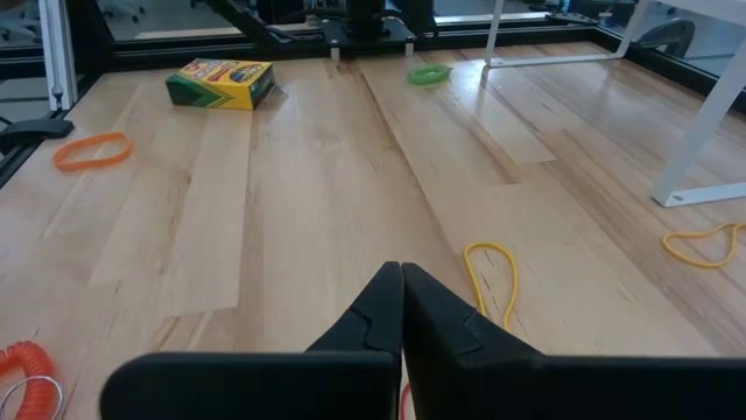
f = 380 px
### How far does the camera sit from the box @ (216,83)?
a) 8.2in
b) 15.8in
b)

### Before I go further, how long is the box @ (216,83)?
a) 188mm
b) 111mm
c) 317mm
b)

